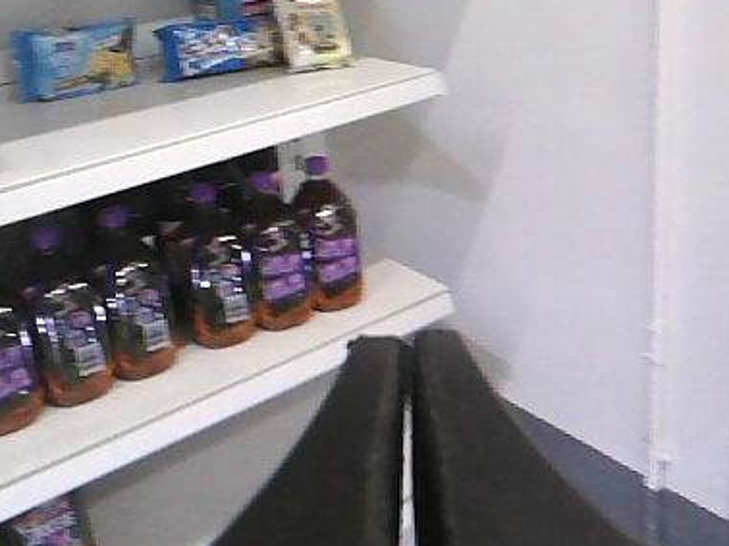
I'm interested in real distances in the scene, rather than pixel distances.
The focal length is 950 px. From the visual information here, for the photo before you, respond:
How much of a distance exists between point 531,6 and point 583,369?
545mm

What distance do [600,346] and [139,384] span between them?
2.167ft

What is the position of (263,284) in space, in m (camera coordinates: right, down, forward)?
(-0.124, 0.014, 1.185)

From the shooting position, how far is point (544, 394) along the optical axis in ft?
5.002

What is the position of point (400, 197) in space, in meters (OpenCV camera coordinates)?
(0.061, -0.128, 1.620)

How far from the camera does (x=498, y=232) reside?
4.847ft

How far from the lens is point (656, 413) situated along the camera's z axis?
53.21 inches

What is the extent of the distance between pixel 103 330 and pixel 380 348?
3.342 ft

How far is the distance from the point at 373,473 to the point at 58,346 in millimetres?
1023

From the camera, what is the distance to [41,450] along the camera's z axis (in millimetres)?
1028

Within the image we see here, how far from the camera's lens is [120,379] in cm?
113.2

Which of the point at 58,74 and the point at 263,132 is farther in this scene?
the point at 58,74

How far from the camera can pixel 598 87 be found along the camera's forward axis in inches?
48.72

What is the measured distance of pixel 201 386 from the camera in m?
1.114

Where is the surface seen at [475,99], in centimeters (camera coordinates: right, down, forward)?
(16.8, -26.2, 141.5)

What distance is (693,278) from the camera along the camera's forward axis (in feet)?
4.079

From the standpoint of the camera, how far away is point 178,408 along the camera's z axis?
1.080 meters

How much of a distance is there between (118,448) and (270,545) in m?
1.011

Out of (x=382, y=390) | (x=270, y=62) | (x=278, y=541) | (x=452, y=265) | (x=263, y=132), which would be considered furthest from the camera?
(x=452, y=265)

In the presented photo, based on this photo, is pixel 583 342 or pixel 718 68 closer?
pixel 718 68

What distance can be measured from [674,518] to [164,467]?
0.722m

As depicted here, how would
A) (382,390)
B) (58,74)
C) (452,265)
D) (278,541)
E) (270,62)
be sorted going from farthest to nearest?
(452,265)
(270,62)
(58,74)
(382,390)
(278,541)

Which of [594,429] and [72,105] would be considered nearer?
[72,105]
